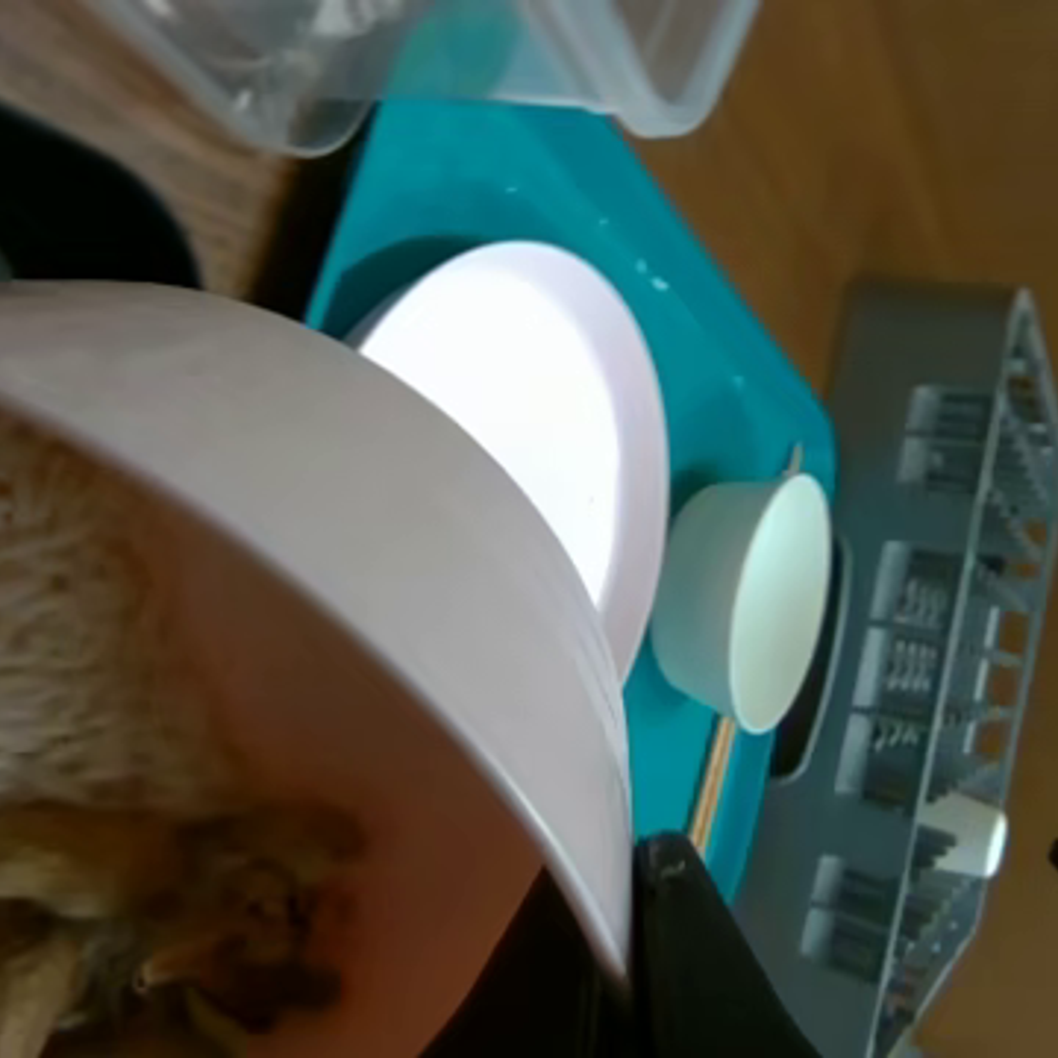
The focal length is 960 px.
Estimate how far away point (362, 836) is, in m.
0.135
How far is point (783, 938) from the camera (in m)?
0.567
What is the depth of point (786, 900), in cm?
56.9
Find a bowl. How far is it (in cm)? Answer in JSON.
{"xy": [750, 539], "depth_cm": 39.0}
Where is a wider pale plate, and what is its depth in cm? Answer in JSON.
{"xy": [509, 336], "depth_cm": 29.5}
